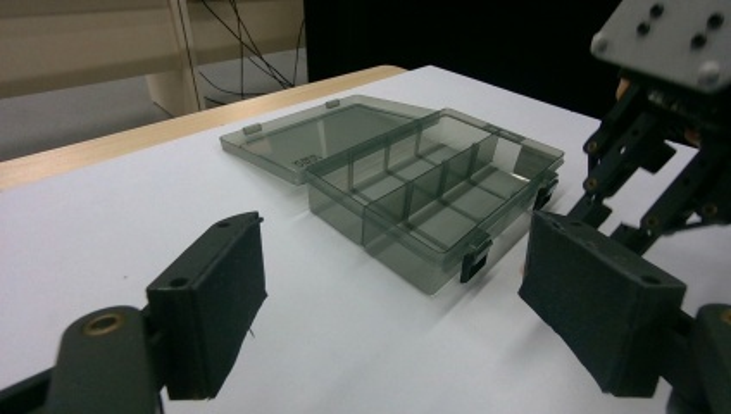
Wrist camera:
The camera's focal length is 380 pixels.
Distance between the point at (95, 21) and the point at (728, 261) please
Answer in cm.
173.1 centimeters
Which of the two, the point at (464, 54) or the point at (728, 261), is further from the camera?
the point at (464, 54)
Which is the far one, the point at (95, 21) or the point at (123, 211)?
the point at (95, 21)
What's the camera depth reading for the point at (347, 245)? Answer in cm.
28.2 centimeters
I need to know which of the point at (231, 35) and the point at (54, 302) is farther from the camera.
the point at (231, 35)
